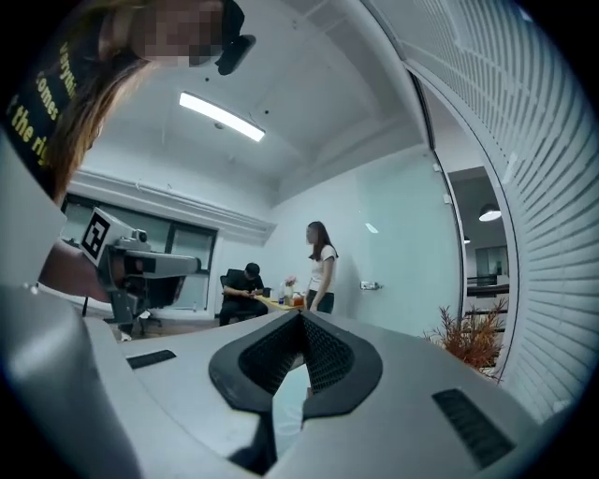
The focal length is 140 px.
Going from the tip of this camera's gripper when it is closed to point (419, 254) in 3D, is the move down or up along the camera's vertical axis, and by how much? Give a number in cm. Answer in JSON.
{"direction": "down", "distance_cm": 6.9}

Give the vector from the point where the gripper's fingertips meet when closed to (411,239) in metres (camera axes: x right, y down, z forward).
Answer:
(1.013, -0.063, 0.993)

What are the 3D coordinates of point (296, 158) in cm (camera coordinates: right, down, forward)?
(-10.3, -170.7, 271.2)

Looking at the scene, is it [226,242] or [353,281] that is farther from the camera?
[226,242]

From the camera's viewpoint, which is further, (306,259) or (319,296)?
(306,259)

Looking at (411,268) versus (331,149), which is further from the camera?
(331,149)

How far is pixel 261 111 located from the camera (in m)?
1.720

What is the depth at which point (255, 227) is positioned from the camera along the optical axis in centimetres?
307.1

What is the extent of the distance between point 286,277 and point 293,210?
1.244 metres

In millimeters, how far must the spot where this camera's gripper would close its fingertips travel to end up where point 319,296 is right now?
1150

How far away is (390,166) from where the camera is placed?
133.3cm

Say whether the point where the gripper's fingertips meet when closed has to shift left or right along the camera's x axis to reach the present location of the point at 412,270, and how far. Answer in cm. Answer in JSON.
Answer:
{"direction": "right", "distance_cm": 98.7}

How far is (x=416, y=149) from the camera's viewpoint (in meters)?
1.118

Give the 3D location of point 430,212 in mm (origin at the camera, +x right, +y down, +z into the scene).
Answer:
(1154, -244, 994)

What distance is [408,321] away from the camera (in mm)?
959

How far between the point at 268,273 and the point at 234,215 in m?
1.355

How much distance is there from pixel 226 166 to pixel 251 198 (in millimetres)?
877

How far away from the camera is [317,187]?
2227 mm

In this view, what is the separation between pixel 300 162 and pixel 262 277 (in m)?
2.663

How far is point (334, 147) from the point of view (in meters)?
2.218

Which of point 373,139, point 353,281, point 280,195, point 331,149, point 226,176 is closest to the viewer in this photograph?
point 353,281

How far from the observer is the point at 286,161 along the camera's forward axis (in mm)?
2788

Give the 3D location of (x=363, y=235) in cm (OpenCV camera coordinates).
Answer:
(69.0, -5.3, 148.4)

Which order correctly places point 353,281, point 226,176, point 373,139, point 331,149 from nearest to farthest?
point 353,281, point 373,139, point 331,149, point 226,176

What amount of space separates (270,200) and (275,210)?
0.406 metres

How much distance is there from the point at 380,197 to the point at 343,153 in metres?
1.205

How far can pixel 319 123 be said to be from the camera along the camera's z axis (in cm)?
196.4
